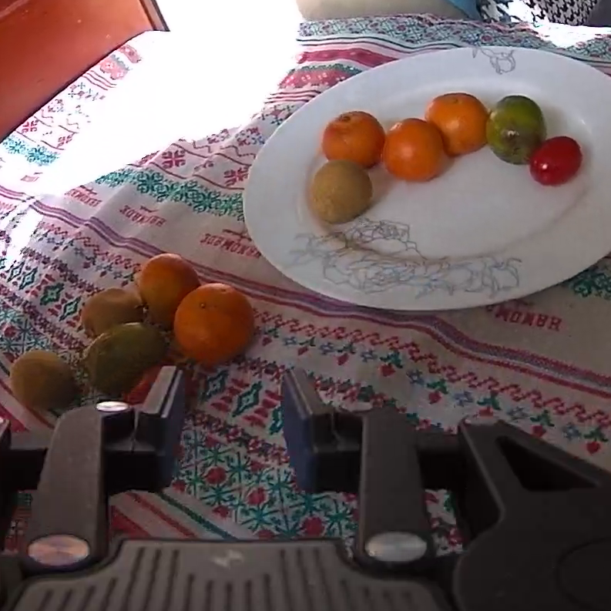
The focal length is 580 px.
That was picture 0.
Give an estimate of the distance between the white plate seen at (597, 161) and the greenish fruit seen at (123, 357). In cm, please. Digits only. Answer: 22.3
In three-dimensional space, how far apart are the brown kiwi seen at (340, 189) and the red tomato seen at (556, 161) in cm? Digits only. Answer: 9.8
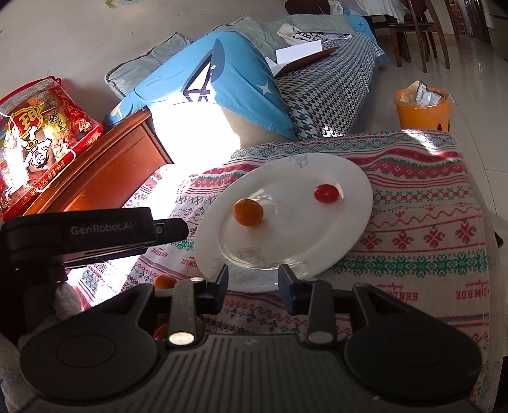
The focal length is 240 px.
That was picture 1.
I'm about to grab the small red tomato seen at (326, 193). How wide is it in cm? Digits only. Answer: 2.7
